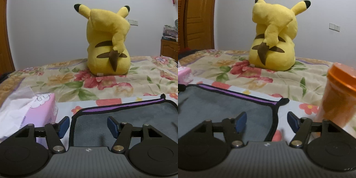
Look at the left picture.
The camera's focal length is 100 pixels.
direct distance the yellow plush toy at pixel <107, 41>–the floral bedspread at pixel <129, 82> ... 217 mm
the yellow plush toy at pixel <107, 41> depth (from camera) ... 439 mm
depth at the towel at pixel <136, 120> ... 206 mm
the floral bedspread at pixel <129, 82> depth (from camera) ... 433 mm
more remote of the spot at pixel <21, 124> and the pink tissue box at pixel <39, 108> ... the pink tissue box at pixel <39, 108>
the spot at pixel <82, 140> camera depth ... 170 mm
